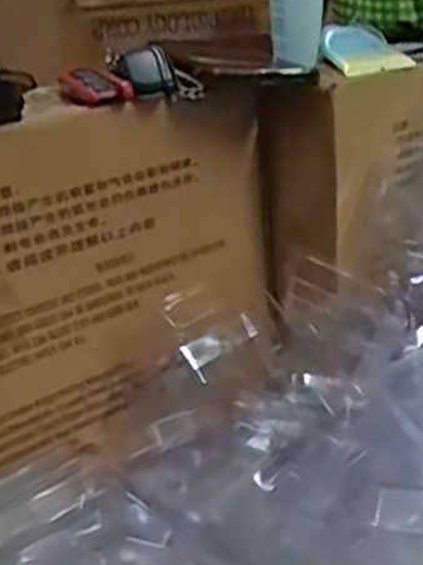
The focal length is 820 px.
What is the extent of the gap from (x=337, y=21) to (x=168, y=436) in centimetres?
37.1

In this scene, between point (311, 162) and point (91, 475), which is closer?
point (91, 475)

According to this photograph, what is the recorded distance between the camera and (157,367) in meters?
0.620

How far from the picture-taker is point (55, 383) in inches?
22.74

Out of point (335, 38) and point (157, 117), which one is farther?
point (335, 38)

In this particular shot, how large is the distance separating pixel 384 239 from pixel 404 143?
0.076 m

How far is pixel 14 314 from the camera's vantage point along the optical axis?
1.781 feet

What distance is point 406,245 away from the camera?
26.09 inches

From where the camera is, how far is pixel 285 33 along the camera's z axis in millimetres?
622

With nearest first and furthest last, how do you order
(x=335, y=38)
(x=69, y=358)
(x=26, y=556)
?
(x=26, y=556) < (x=69, y=358) < (x=335, y=38)

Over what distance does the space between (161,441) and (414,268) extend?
0.227 meters

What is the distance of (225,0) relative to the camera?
80.6 centimetres

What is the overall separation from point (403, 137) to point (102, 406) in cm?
30.6

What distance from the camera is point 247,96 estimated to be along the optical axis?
1.907ft

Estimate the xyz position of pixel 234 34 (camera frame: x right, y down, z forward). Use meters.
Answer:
(0.023, -0.248, 0.835)

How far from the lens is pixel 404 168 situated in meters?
0.632

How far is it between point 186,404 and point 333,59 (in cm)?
29.5

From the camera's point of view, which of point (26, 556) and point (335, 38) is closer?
point (26, 556)

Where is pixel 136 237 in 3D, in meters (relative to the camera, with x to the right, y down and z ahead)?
(-0.053, -0.031, 0.586)

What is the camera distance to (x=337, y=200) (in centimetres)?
60.1

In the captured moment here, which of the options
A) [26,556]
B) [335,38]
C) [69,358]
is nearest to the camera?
[26,556]

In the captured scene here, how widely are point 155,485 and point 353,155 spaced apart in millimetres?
275

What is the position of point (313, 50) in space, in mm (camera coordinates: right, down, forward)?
(80, -181, 647)
